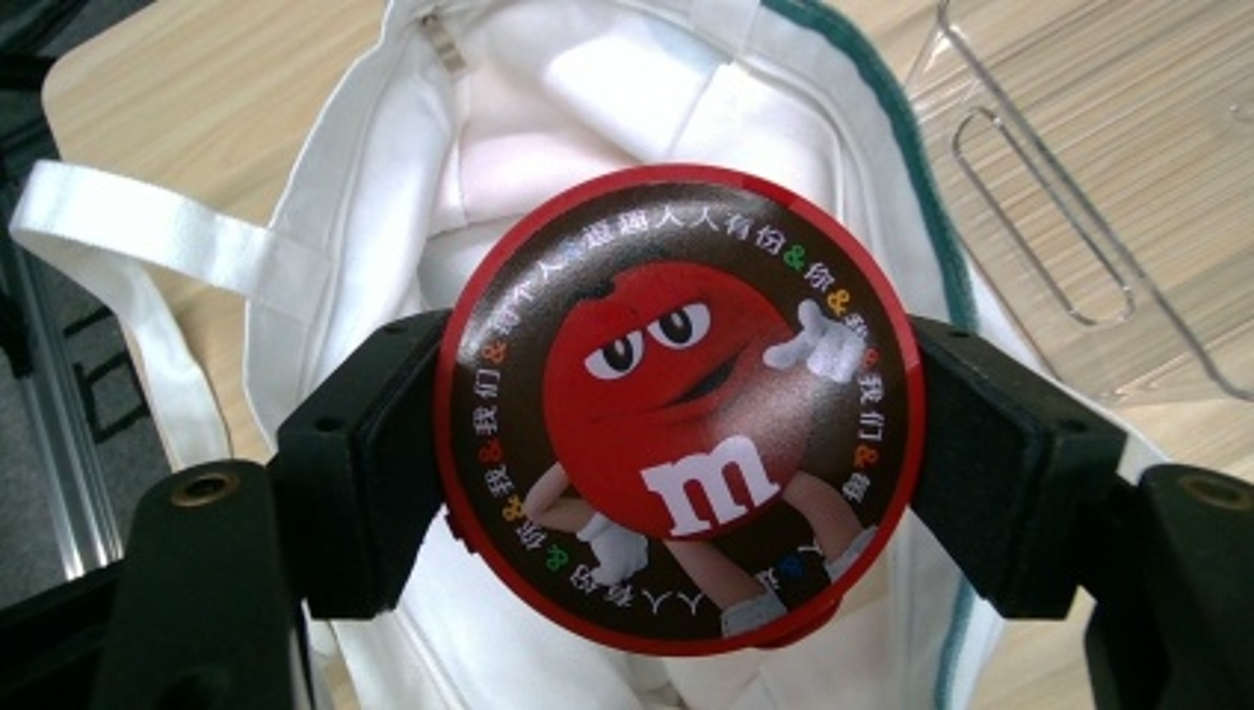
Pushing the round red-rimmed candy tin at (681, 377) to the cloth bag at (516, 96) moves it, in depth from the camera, farther
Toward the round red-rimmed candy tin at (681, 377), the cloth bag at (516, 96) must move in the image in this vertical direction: down.
